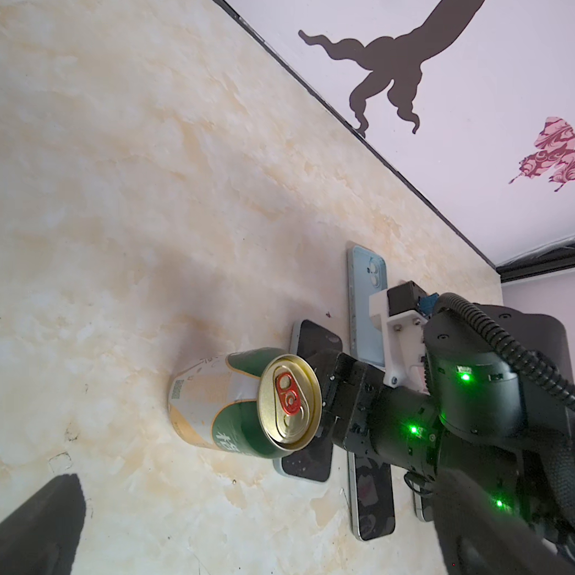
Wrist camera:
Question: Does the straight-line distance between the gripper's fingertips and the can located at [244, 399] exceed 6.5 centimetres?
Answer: Yes.

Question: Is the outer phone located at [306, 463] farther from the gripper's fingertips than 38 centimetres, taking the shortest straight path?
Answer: No.

